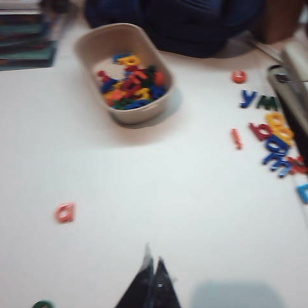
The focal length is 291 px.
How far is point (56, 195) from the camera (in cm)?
37.0
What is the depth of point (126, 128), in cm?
42.3
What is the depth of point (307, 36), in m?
0.525
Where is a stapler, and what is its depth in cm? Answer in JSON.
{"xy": [306, 96], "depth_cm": 39.6}
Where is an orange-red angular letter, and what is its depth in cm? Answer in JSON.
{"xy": [65, 212], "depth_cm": 35.6}
